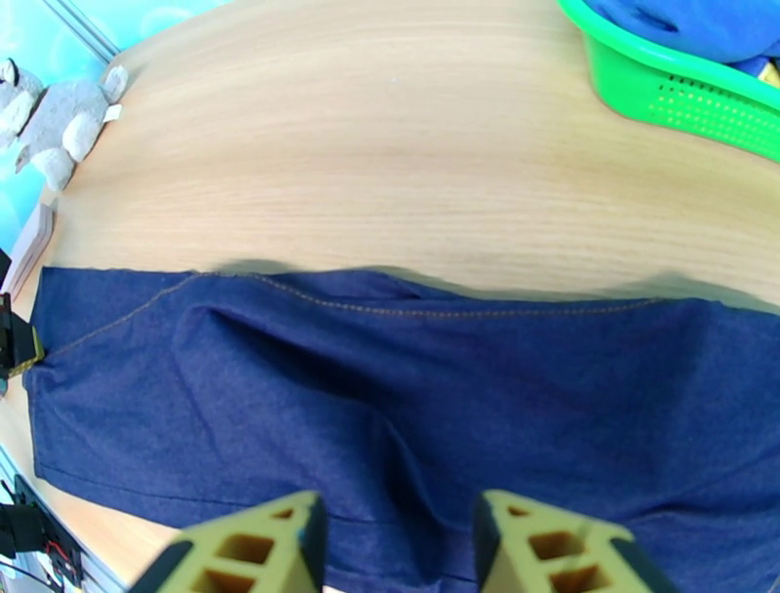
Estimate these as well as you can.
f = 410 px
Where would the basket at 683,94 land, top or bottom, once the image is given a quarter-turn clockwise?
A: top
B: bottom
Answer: B
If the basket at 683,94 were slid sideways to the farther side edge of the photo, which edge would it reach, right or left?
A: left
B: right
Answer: A
